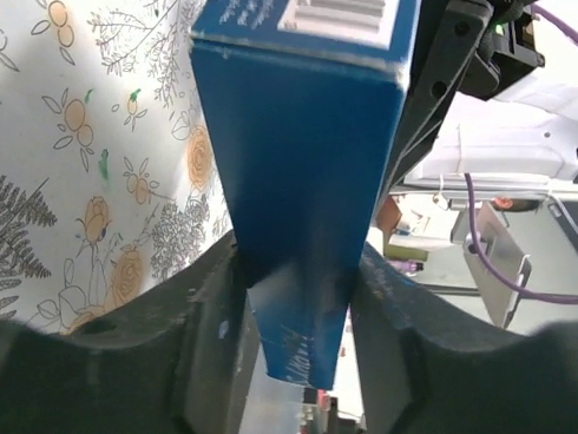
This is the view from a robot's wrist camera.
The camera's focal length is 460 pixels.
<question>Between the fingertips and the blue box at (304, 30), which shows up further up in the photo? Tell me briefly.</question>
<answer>The blue box at (304, 30) is further up in the photo.</answer>
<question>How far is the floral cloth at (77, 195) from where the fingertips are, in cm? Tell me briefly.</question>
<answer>The floral cloth at (77, 195) sits 9.1 cm from the gripper's fingertips.</answer>
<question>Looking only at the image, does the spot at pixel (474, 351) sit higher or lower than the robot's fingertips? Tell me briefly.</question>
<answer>In the image, the spot at pixel (474, 351) appears lower than the robot's fingertips.</answer>
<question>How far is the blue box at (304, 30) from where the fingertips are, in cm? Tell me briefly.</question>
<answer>The blue box at (304, 30) sits 9.0 cm from the gripper's fingertips.</answer>
